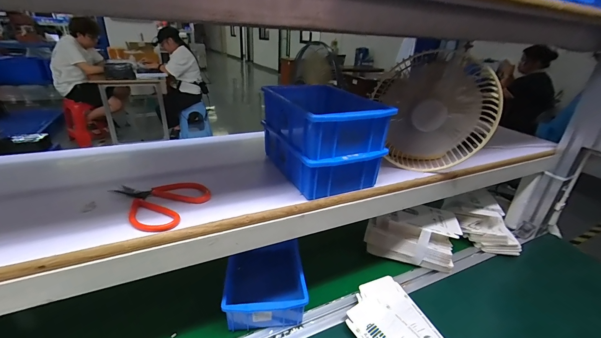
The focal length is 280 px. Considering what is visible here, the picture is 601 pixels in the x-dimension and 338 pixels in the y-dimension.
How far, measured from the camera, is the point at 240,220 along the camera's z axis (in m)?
0.343

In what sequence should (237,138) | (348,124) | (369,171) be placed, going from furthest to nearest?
(237,138), (369,171), (348,124)

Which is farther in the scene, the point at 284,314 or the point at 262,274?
the point at 262,274

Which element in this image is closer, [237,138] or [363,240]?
[237,138]

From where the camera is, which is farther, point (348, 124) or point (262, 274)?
point (262, 274)

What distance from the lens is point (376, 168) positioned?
0.411 m

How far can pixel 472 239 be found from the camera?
653 millimetres

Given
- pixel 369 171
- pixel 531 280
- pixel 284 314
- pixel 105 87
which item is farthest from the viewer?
pixel 105 87

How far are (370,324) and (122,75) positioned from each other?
2749 mm

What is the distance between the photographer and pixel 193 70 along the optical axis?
8.430 feet

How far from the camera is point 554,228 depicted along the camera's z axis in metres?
0.704

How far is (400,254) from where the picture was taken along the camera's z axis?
23.07 inches

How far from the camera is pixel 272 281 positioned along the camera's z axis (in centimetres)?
56.0

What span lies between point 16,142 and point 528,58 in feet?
12.269

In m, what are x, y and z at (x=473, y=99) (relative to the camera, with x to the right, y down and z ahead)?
(0.286, -0.115, 0.457)

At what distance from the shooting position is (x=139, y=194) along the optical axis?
1.205 ft

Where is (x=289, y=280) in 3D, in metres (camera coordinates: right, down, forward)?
(-0.022, 0.225, 0.557)

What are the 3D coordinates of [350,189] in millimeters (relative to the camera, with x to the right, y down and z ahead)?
(75, 30, 411)

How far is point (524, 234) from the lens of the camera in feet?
2.322

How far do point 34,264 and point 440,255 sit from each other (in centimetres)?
61.8

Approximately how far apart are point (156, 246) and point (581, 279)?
0.786 metres

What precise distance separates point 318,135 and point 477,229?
0.526 m

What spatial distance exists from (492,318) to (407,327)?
19.2 centimetres
